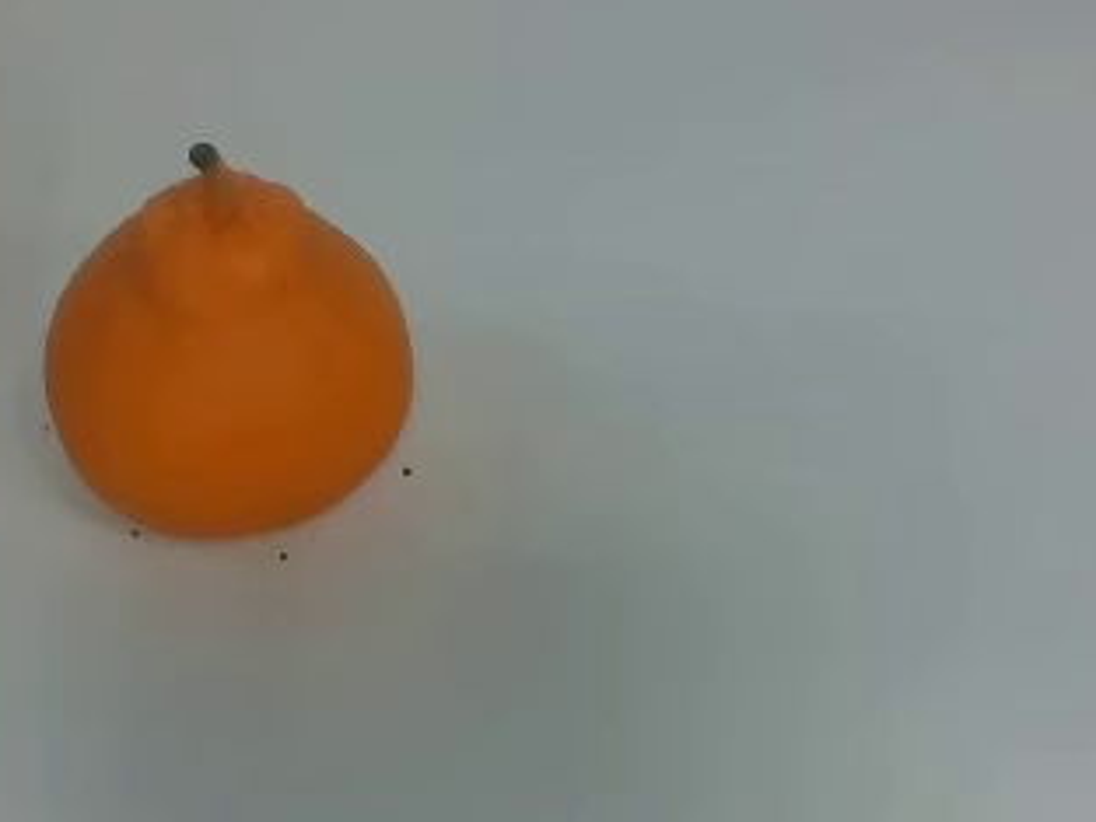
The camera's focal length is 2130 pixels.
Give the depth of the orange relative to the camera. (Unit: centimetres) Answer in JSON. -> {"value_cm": 45.4}
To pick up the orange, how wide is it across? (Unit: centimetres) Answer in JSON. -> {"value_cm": 8.1}
